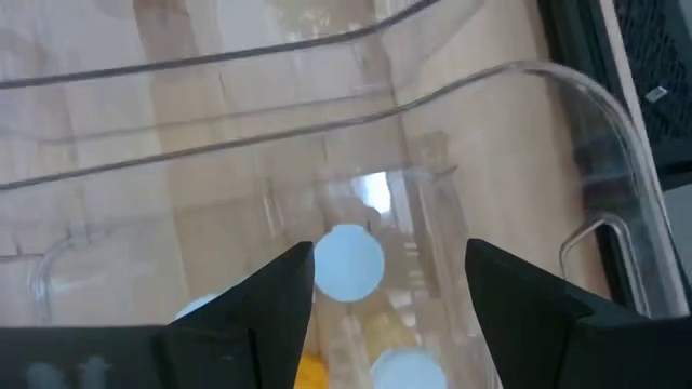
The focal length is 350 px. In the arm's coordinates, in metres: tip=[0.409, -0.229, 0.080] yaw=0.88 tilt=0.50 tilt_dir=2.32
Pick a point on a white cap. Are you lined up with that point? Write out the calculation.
White cap: at (349, 254)
Where the gripper would land: (373, 253)
Gap right in the image ≈ -0.009 m
Gap up in the image ≈ 0.000 m
Image right, in the arm's axes = (cos(yaw), sin(yaw)) = (cos(0.88), sin(0.88)) = (0.637, 0.771)
Image up, in the arm's axes = (-sin(yaw), cos(yaw)) = (-0.771, 0.637)
Move = gap right · image right + gap up · image up = -0.009 · (0.637, 0.771) + 0.000 · (-0.771, 0.637) = (-0.006, -0.007) m
New position = tip + move = (0.409, -0.229) + (-0.006, -0.007) = (0.403, -0.236) m
Length of the move = √((-0.006)² + (-0.007)²) = 0.009 m
Lined up (within 0.02 m)? 0.009 < 0.02, so yes
